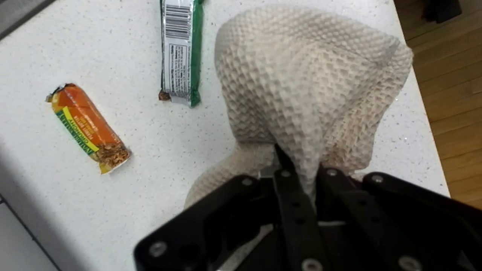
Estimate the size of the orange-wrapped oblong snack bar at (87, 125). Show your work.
Real size ≈ 12.3 cm
Edges: (58, 87), (117, 166)
Size in the image = √((117 - 58)² + (166 - 87)²) = 99 px
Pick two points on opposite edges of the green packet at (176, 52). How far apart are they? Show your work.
Real size ≈ 4.1 cm
Edges: (163, 52), (200, 53)
Size in the image = √((200 - 163)² + (53 - 52)²) = 37 px
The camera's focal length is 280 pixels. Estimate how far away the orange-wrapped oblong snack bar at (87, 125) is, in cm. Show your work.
Distance from the camera = focal length × real size / size in the image = 280 × 12.3 / 99 = 34.8 cm
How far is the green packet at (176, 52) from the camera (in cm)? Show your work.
Distance from the camera = focal length × real size / size in the image = 280 × 4.1 / 37 = 31.0 cm
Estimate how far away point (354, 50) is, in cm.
14.7
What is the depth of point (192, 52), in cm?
30.0
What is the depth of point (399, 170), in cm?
32.4
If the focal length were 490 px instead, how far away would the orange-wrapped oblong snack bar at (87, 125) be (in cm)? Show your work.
Distance from the camera = focal length × real size / size in the image = 490 × 12.3 / 99 = 60.9 cm
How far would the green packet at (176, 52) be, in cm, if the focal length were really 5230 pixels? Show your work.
Distance from the camera = focal length × real size / size in the image = 5230 × 4.1 / 37 = 579.5 cm
